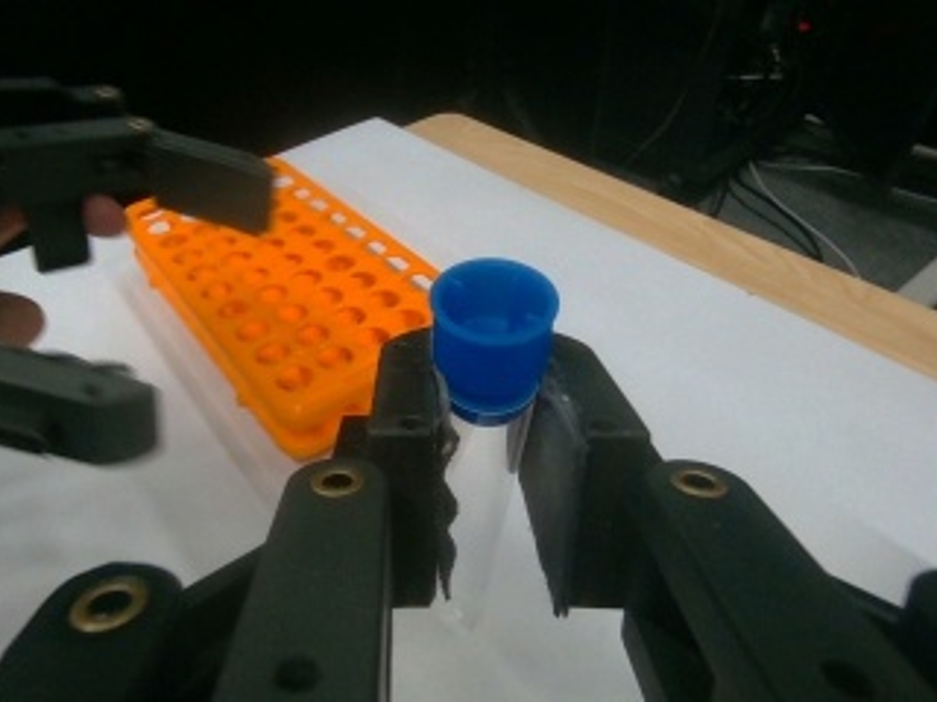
0.9 inches: is the blue cap wider than that? (yes/no) -> No
what is distance of the orange rack to the camera
A rough figure will do. Don't use digits. -> Fourteen inches
